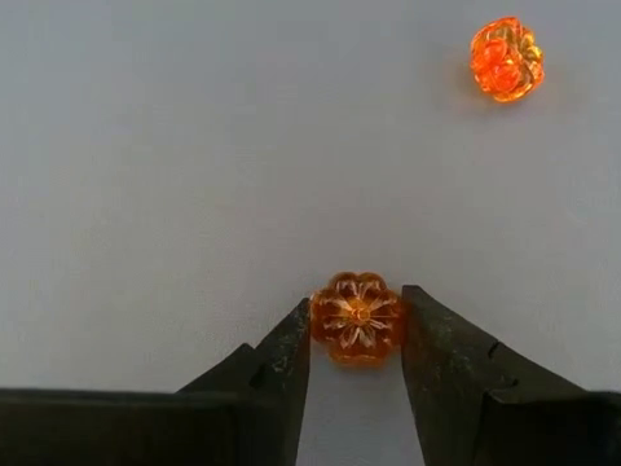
Q1. Is it the orange pumpkin bead near <356, 317> or the point at <562, 95> that's farther from the camera?
A1. the point at <562, 95>

Q2. How far is the point at <471, 118> from me, looking through this camera? (Unit: centimetres)
A2. 12.3 cm

Q3. depth of the point at <538, 198>
(Unit: centimetres)
A3. 11.7 cm

Q4. depth of the point at <487, 180>
(Unit: centimetres)
A4. 11.8 cm

Q5. Give me the range from the camera to the point at <505, 355>. (Unit: centimetres)
A5. 7.0 cm

Q6. How far is the point at <36, 115> from me, looking through this camera? (Unit: centimetres)
A6. 12.2 cm

Q7. Checking: how far is the orange pumpkin bead near <356, 317> from the point at <36, 115>? (Unit: centimetres)
A7. 11.0 cm

Q8. How far from the camera would you say the point at <556, 67> is? (Unit: centimetres)
A8. 12.8 cm

